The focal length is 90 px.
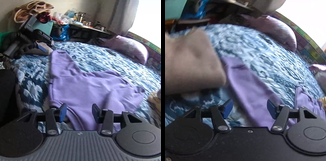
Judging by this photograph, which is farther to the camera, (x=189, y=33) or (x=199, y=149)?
(x=189, y=33)

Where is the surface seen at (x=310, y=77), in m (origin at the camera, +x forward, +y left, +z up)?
(0.830, -0.716, 0.033)

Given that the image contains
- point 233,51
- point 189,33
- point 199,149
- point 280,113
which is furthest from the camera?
point 233,51

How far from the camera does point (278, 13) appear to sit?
4.250 ft

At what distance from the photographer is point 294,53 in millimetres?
1137

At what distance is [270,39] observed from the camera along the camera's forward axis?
37.64 inches

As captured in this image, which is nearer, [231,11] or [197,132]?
[197,132]

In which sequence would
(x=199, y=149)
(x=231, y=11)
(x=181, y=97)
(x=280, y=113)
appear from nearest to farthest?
(x=199, y=149), (x=280, y=113), (x=181, y=97), (x=231, y=11)

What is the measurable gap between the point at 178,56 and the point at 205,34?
5.71 inches

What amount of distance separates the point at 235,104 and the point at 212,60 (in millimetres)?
119

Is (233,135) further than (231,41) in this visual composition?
No

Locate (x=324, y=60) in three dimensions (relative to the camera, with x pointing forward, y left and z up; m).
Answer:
(1.332, -1.582, 0.405)

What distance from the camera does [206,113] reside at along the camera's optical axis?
8.4cm

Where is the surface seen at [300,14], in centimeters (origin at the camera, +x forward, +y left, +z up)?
(118.0, -101.7, 125.3)

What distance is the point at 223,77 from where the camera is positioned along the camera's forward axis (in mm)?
201

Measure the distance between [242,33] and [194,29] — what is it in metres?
0.41

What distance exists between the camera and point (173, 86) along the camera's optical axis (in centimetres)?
13.6

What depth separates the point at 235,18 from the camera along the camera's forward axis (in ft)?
4.23

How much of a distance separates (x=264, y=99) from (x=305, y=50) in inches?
69.43

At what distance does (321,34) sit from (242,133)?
83.74 inches

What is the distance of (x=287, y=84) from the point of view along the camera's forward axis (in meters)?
0.41

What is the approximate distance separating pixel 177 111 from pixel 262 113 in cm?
19.7

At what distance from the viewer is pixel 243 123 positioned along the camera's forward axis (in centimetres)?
18.9
